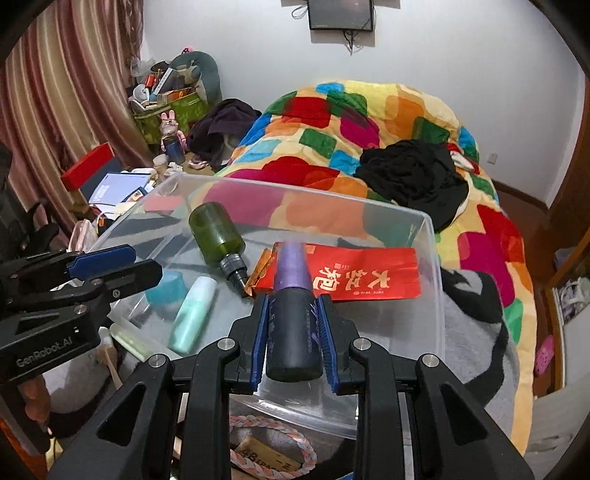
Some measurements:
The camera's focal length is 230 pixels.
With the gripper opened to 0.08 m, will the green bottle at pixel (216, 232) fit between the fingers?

Yes

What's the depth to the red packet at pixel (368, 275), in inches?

Roughly 6.1 in

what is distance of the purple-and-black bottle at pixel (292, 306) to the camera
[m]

Roughly 0.106 m

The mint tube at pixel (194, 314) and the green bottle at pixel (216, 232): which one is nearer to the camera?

The mint tube

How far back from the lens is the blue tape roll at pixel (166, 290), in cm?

Roughly 18.0 cm

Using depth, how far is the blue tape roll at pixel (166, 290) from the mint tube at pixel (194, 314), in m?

Roughly 0.038 m

